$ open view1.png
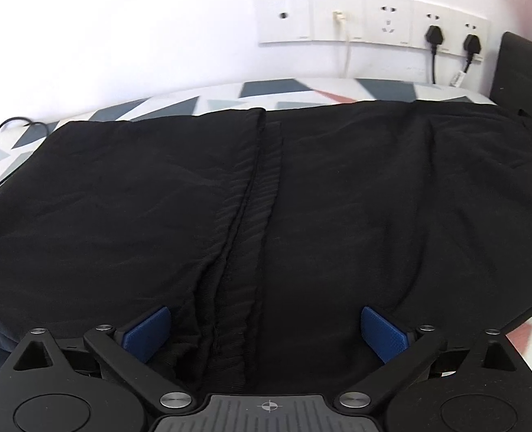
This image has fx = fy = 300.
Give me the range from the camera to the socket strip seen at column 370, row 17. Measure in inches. Roughly 15 inches
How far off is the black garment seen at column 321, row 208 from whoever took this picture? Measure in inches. Roughly 8 inches
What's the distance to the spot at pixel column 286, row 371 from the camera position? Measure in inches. Roughly 5 inches
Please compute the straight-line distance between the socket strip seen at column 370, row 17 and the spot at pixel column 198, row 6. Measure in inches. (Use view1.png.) Roughly 10 inches
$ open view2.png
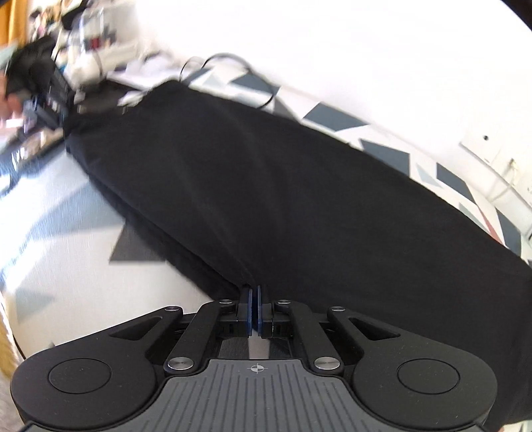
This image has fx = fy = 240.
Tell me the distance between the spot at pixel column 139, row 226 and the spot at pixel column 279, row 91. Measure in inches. Roughly 16 inches
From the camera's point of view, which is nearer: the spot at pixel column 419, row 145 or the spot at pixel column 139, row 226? The spot at pixel column 139, row 226
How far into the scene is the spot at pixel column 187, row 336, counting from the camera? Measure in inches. Roughly 3 inches
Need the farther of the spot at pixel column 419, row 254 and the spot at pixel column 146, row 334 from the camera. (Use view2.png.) The spot at pixel column 419, row 254
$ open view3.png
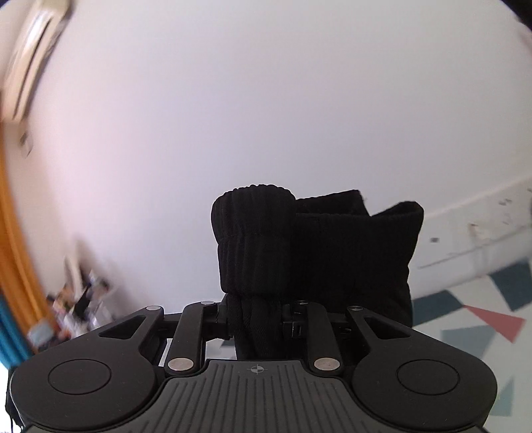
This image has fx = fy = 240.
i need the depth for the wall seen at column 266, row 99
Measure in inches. Roughly 19 inches
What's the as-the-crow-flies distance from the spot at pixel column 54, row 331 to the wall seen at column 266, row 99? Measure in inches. Roughly 57 inches
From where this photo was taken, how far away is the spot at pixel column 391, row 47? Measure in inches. Roughly 14 inches
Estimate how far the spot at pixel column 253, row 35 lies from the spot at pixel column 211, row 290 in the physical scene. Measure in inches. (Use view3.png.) Roughly 25 inches
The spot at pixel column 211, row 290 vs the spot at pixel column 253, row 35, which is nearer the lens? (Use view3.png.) The spot at pixel column 253, row 35
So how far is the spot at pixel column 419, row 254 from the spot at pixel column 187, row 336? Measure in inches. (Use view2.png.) Roughly 10 inches
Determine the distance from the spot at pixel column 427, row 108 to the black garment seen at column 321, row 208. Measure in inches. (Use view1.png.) Roughly 8 inches
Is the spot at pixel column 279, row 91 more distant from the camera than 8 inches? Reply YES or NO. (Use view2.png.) YES
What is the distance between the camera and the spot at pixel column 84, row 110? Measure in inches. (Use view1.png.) Roughly 19 inches
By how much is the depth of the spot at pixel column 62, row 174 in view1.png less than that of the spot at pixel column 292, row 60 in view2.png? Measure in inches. 7 inches
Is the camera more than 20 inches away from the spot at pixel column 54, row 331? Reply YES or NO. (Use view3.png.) YES
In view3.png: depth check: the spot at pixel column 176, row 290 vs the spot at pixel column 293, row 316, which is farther The spot at pixel column 176, row 290
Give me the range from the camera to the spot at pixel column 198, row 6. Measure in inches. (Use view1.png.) Roughly 15 inches
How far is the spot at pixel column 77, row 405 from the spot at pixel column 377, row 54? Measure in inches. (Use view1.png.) Roughly 21 inches
